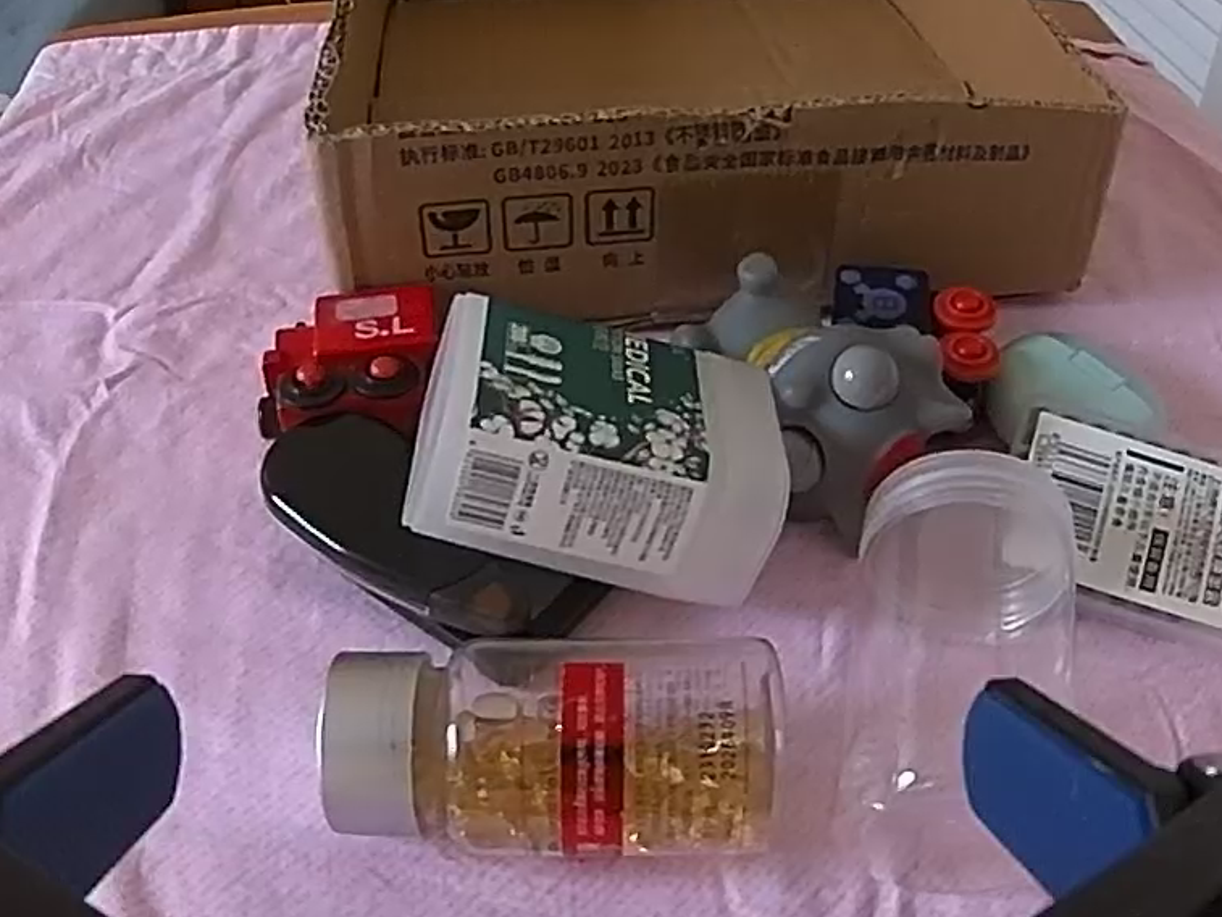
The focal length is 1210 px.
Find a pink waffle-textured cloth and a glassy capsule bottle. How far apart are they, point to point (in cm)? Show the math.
Pink waffle-textured cloth: at (73, 354), depth ≈ 37.1 cm
Glassy capsule bottle: at (573, 749), depth ≈ 22.1 cm
Gap across the image ≈ 18.3 cm
Depth gap = 37.1 − 22.1 = 15.0 cm
Straight-line distance = √(gap across the image² + depth gap²) = √(18.3² + 15.0²) = 23.7 cm
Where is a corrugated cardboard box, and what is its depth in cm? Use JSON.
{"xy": [719, 160], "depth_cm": 33.7}
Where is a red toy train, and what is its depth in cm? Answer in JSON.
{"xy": [347, 362], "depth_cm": 32.8}
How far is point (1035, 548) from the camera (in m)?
0.261
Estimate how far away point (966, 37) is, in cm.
45.8
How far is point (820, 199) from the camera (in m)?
0.350
